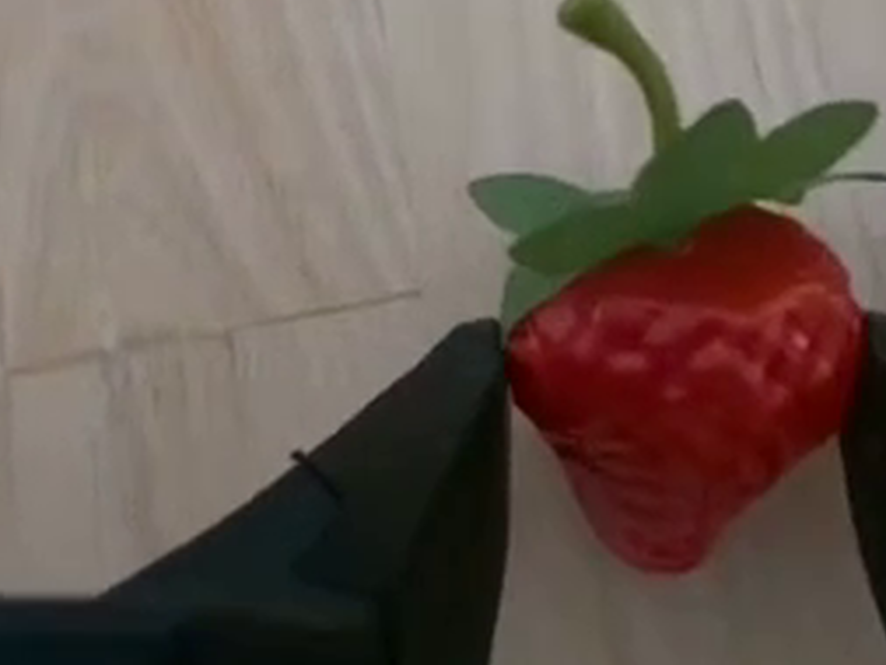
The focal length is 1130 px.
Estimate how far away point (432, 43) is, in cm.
12.8
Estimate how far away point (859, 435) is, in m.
0.097
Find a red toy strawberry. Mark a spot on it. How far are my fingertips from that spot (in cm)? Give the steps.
Where the fingertips would meet: pixel (674, 366), depth ≈ 10.9 cm
Red toy strawberry: pixel (681, 313), depth ≈ 9.2 cm
Forward = object depth - fingertip depth = 9.2 - 10.9 = -1.7 cm
Right of the fingertips ≈ -0.1 cm
Down from the fingertips ≈ -0.7 cm
Straight-line distance = √(forward² + right² + down²) = √((-1.7)² + (-0.1)² + (-0.7)²) = 1.8 cm
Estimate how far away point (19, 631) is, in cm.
3.4
